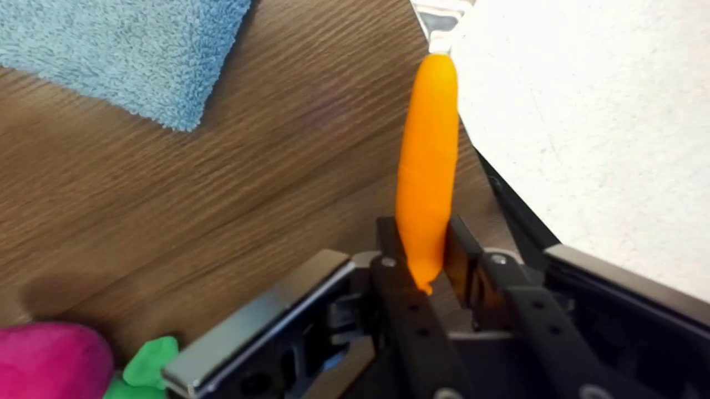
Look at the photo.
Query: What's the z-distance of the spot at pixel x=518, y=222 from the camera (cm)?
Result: 25.8 cm
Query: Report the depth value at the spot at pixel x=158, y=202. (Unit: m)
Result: 0.224 m
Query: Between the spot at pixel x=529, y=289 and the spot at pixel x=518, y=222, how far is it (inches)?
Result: 6.4 in
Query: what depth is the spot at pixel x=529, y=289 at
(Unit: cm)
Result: 10.6 cm
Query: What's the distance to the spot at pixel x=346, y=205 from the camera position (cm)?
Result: 23.7 cm
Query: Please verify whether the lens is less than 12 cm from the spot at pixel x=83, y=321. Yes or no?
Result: no
